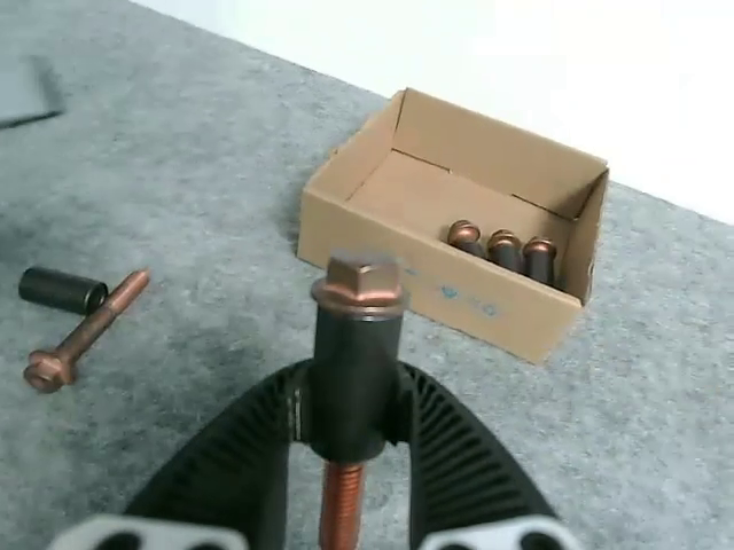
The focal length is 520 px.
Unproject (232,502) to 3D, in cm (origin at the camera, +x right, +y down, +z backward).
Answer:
(-2.2, 3.5, -7.9)

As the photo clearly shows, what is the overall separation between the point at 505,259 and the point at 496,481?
0.774 feet

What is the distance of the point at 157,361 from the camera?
0.241m

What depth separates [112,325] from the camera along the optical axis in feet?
0.818

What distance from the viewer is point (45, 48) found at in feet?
1.375

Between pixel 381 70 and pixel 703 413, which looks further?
pixel 381 70

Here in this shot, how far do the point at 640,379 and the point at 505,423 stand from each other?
0.091 metres

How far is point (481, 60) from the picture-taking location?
0.421m

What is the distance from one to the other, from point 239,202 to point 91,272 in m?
0.096

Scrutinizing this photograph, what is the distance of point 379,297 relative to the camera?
0.105 meters

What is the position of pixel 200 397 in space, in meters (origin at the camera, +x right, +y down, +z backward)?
(-0.080, 0.055, -0.233)

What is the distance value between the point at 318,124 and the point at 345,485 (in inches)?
13.49

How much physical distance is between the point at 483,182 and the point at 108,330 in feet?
0.877

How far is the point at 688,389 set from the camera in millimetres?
287

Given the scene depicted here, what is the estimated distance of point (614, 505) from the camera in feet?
0.756

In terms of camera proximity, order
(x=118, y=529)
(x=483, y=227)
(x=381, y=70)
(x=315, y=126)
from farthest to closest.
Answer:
(x=381, y=70) → (x=315, y=126) → (x=483, y=227) → (x=118, y=529)

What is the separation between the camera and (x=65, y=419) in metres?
0.214

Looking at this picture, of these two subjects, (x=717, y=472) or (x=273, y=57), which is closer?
(x=717, y=472)

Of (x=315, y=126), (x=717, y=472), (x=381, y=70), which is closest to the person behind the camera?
(x=717, y=472)

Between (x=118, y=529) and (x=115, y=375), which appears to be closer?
(x=118, y=529)

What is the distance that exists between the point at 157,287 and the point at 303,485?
13.0 centimetres

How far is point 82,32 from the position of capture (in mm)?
448

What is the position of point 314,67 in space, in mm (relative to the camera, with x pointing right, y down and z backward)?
(-59, -192, -477)
